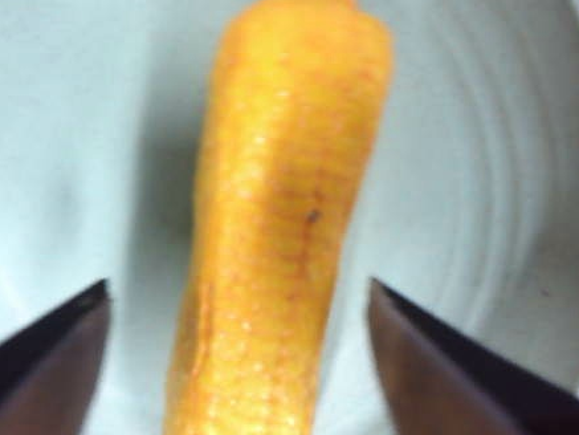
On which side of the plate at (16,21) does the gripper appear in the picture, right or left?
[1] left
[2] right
2
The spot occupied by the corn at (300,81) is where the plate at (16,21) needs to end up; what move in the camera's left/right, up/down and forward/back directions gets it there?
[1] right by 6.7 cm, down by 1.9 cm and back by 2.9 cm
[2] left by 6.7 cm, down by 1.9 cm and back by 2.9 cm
1
